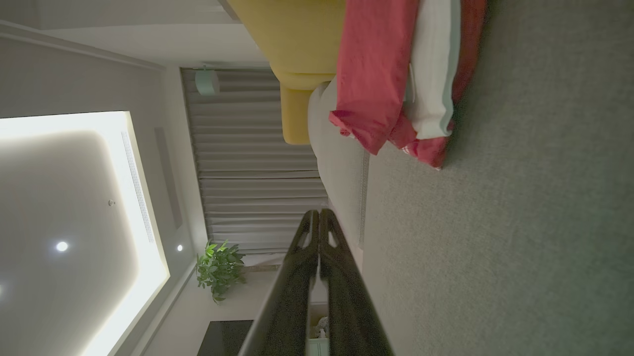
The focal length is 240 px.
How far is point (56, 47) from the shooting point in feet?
5.742

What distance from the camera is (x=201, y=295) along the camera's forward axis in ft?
10.972

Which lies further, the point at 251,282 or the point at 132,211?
the point at 251,282

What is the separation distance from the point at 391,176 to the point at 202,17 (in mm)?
1822

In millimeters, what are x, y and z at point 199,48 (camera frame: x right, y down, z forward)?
(-1073, -1362, 2177)

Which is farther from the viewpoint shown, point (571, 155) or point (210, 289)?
point (210, 289)

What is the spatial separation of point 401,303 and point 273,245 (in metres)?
4.170

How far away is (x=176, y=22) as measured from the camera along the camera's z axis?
148.7 centimetres

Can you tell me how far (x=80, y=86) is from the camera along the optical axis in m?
2.033

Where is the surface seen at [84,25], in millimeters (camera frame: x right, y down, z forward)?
(-1483, -1100, 1452)

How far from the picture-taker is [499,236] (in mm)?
132

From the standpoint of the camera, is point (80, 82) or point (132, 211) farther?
point (132, 211)

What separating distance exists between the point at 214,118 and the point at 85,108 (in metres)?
1.562

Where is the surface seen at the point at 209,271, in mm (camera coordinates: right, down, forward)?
(-1445, 988, 3256)

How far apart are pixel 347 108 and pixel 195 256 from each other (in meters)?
4.630

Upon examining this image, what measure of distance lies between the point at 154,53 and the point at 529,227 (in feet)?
10.272

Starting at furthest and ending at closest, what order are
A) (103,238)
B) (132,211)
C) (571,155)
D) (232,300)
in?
(232,300) > (132,211) > (103,238) > (571,155)

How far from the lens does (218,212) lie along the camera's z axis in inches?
157.13

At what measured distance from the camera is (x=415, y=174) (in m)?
0.220

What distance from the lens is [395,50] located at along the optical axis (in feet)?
0.528

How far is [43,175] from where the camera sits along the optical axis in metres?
1.628

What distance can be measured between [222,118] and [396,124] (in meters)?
3.775

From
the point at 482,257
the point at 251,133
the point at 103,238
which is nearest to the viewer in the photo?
the point at 482,257
